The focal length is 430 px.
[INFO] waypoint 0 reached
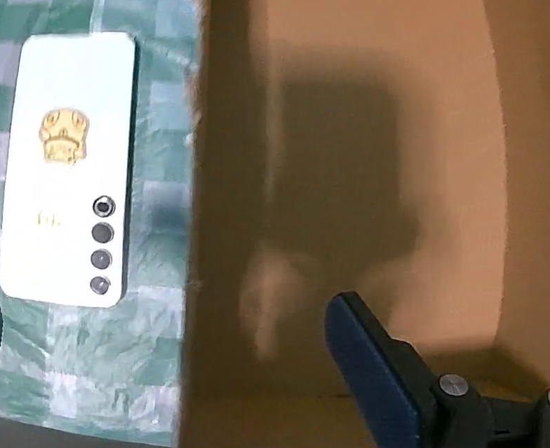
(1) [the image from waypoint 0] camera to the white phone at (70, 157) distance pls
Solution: I'd say 0.223 metres.
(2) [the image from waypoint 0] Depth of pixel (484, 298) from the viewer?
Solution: It's roughly 0.279 metres from the lens.
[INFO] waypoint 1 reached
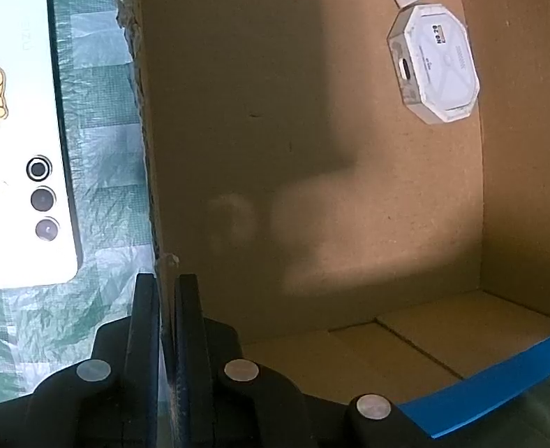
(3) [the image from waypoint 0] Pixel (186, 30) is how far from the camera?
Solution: Its depth is about 0.241 metres.
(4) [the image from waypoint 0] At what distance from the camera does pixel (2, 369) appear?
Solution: 0.217 metres.
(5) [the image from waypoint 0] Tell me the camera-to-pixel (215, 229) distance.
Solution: 0.242 metres from the camera.
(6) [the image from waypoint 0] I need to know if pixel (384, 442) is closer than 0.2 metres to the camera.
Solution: Yes.
